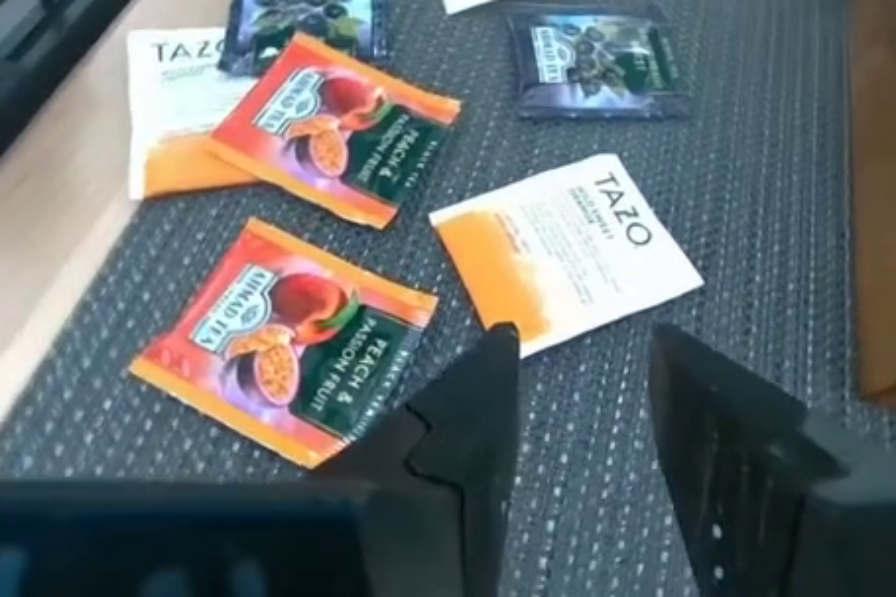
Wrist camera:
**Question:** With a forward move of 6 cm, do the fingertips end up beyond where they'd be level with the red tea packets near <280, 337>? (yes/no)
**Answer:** No.

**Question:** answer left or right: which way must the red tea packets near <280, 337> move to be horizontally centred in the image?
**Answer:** Right.

